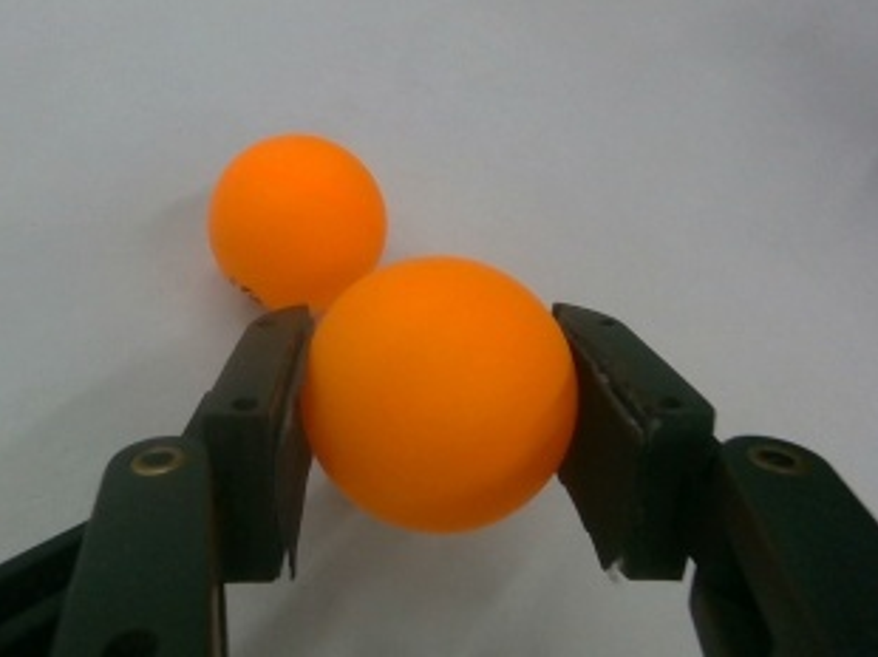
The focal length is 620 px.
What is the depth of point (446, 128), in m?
0.200
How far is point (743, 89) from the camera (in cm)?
24.6
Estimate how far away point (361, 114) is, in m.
0.197
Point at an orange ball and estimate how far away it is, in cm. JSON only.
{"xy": [440, 395], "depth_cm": 6.9}
